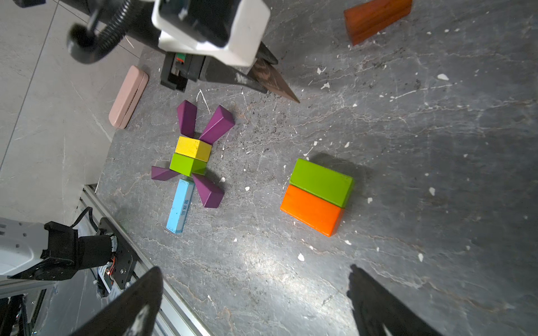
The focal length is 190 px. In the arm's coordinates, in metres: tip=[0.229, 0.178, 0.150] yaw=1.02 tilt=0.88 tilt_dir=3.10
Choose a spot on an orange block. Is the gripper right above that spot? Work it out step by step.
Orange block: pixel (312, 214)
Where the gripper would land: (325, 247)
Gap right in the image ~ -0.004 m
Gap up in the image ~ 0.033 m
Image right, in the arm's axes = (cos(yaw), sin(yaw)) = (cos(1.02), sin(1.02)) = (0.523, 0.852)
Image up, in the arm's axes = (-sin(yaw), cos(yaw)) = (-0.852, 0.523)
Move = gap right * image right + gap up * image up = -0.004 * (0.523, 0.852) + 0.033 * (-0.852, 0.523) = (-0.030, 0.014) m
Goal = tip + move = (0.229, 0.178) + (-0.030, 0.014) = (0.199, 0.192) m
Length of the move = sqrt((-0.030)**2 + 0.014**2) = 0.033 m
Lined up (within 0.02 m)? 0.033 >= 0.02, so no
